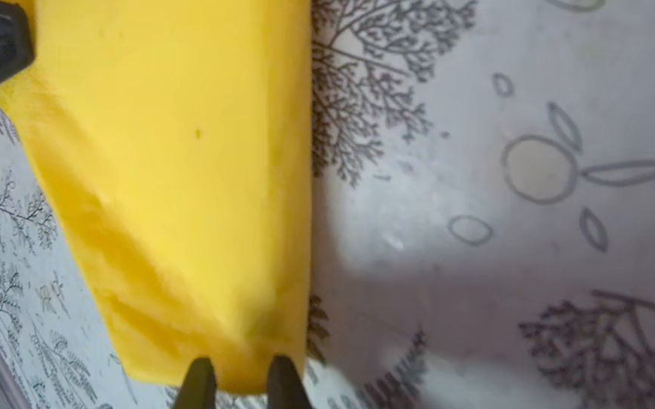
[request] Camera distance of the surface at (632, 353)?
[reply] 3.0 inches.
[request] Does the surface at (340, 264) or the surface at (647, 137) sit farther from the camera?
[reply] The surface at (340, 264).
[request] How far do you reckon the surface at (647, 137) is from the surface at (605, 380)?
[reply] 1.2 inches.
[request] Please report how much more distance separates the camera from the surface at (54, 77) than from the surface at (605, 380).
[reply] 1.6 inches.
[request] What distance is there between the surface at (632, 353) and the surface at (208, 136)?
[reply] 2.8 inches.
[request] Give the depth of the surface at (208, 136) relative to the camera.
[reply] 3.8 inches.
